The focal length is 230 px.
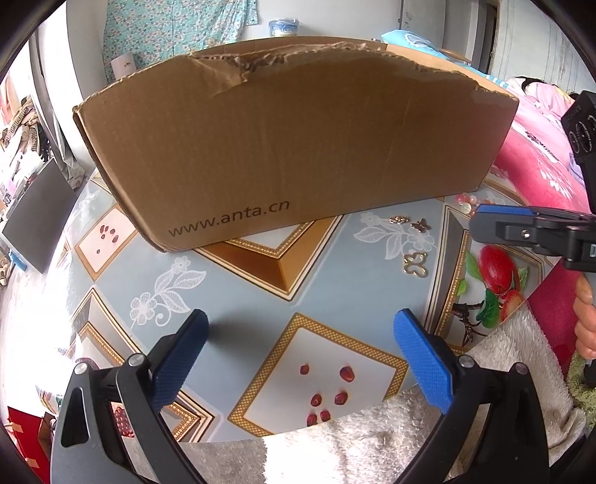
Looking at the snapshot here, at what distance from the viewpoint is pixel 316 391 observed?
0.298 feet

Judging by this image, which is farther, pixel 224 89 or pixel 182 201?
pixel 182 201

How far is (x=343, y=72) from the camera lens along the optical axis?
0.236 feet

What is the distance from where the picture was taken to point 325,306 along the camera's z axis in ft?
0.382

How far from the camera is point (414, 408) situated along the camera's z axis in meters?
0.089

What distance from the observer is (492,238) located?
9.9cm

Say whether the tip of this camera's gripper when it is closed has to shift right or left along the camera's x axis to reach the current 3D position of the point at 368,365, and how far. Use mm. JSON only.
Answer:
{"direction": "right", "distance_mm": 34}

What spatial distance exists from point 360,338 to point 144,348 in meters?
0.118

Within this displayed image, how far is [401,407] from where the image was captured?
0.090m

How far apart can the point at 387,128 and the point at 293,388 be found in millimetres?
137

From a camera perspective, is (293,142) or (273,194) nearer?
(293,142)

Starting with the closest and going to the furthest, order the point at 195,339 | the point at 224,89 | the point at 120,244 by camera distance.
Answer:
the point at 224,89, the point at 195,339, the point at 120,244

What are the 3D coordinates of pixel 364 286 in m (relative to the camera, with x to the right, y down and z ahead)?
(0.037, 0.020, 0.122)

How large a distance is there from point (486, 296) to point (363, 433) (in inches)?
4.50

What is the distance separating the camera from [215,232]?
0.133 m

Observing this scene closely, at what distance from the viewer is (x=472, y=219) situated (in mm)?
108

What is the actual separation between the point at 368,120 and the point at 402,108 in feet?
0.068

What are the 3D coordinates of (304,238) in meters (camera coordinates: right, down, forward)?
(0.004, -0.008, 0.142)

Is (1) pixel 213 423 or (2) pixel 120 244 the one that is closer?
(1) pixel 213 423

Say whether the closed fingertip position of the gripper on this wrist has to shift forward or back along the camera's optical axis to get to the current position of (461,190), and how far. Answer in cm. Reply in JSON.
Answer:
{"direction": "forward", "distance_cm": 3.6}

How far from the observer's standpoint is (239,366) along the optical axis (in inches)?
3.86

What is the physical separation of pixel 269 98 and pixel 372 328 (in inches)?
4.58

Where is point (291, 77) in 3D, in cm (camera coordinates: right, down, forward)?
(-0.3, -6.7, 7.1)

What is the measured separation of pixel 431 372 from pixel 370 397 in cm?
3.8

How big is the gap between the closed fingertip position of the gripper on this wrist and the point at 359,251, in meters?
0.051

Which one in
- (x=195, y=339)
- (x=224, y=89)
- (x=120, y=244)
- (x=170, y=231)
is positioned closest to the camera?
(x=224, y=89)

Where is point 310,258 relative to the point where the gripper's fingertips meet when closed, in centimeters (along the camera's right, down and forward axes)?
(0.7, -3.0, 0.3)
